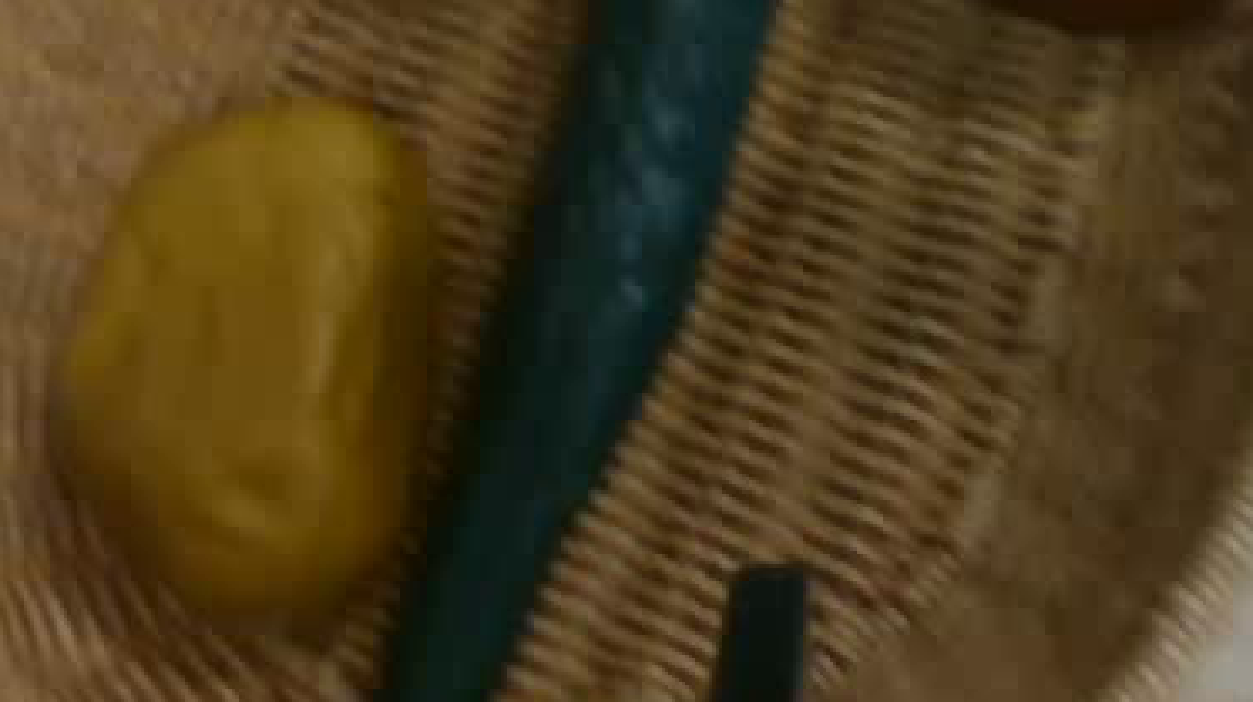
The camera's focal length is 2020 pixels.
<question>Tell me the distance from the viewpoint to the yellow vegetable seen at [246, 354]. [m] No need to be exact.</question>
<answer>0.36 meters.</answer>
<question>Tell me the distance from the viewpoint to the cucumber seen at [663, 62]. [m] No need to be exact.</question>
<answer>0.38 meters.</answer>
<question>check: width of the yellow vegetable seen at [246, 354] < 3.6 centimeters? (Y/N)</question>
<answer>N.</answer>
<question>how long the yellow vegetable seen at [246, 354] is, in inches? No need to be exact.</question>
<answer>4 inches.</answer>
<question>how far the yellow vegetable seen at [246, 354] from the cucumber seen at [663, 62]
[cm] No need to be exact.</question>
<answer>9 centimeters.</answer>
